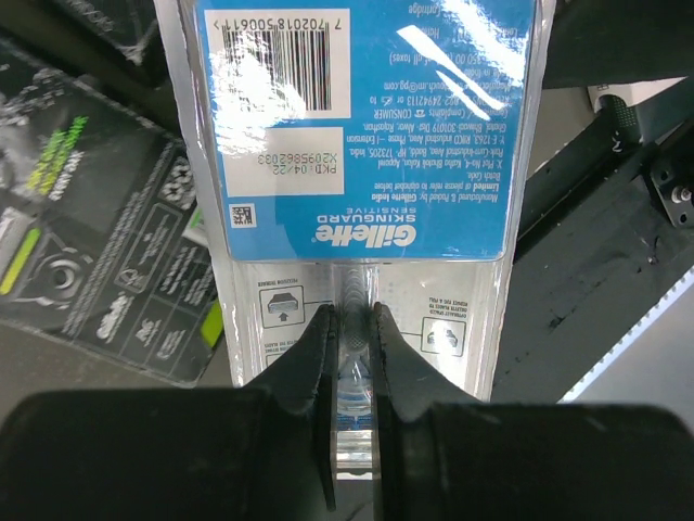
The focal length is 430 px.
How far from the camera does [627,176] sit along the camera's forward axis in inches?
12.11

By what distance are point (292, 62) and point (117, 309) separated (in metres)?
0.132

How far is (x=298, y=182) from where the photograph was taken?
11.2 centimetres

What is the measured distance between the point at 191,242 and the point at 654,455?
17.7 cm

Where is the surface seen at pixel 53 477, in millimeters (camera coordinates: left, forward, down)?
(22, 31, 16)

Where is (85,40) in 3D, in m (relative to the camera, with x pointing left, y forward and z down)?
(0.106, 0.166, -0.087)

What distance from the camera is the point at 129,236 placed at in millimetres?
173

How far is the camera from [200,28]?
0.098 metres

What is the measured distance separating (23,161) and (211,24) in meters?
0.110

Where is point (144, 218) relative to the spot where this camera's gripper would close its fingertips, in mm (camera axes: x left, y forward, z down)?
(86, 24, -37)

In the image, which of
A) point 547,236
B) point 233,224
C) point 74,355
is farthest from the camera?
point 547,236

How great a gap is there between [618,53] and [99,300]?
8.21 inches

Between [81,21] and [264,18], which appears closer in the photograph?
[264,18]

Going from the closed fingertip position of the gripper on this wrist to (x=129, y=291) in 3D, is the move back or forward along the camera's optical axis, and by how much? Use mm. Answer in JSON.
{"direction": "forward", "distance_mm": 27}

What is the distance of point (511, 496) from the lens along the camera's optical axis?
0.096 feet

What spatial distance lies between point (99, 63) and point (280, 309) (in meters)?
0.127

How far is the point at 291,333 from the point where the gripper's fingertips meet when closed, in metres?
0.023

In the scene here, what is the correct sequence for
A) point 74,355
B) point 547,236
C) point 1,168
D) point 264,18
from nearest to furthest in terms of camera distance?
1. point 264,18
2. point 1,168
3. point 74,355
4. point 547,236

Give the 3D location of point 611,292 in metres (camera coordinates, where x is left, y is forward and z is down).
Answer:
(-0.196, 0.318, 0.024)

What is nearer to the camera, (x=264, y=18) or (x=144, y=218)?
(x=264, y=18)

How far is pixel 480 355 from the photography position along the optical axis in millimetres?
156

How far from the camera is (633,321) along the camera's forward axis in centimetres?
33.0

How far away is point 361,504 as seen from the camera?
0.287 metres

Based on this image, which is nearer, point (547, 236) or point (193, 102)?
point (193, 102)

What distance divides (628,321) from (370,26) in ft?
1.076

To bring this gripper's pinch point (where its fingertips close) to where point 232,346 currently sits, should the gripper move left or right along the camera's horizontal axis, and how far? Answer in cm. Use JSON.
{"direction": "left", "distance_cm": 4.4}

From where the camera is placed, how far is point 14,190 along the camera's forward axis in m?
0.158
